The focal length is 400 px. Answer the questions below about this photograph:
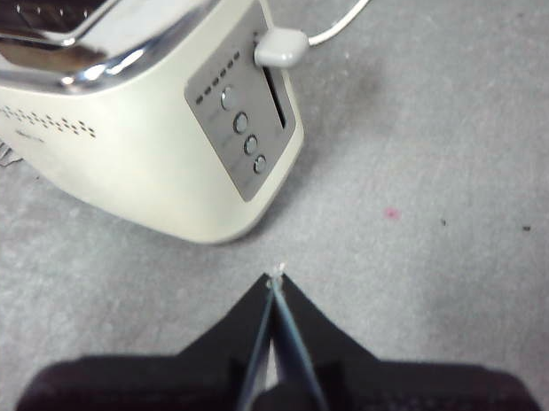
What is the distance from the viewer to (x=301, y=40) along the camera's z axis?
23.8 cm

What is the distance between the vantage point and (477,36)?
38.8 cm

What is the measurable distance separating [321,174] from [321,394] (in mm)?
285

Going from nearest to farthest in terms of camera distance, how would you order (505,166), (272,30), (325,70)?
(272,30)
(505,166)
(325,70)

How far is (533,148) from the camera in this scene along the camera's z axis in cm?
30.5

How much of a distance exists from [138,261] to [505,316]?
0.917 ft

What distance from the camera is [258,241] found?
1.071ft

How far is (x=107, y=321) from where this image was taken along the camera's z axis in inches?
12.74

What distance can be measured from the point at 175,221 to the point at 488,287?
219mm

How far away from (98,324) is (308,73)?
31.2cm

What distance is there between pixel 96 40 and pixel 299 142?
17.5 centimetres

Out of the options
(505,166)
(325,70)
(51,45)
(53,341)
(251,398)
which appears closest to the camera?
(251,398)

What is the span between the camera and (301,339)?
0.088m

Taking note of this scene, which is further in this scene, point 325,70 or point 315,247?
point 325,70

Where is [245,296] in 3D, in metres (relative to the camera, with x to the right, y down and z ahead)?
(-0.008, 0.025, 0.109)

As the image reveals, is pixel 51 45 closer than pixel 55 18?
Yes

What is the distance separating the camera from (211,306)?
1.005 ft

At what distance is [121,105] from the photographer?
0.652 ft

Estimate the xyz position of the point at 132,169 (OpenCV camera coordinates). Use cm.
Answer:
(-8.5, -2.2, 24.3)

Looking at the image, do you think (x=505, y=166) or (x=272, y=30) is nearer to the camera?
(x=272, y=30)

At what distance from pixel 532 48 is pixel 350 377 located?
415 mm

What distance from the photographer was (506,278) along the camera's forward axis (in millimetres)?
260

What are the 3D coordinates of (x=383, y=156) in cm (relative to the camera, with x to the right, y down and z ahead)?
(9.3, -4.2, 33.9)
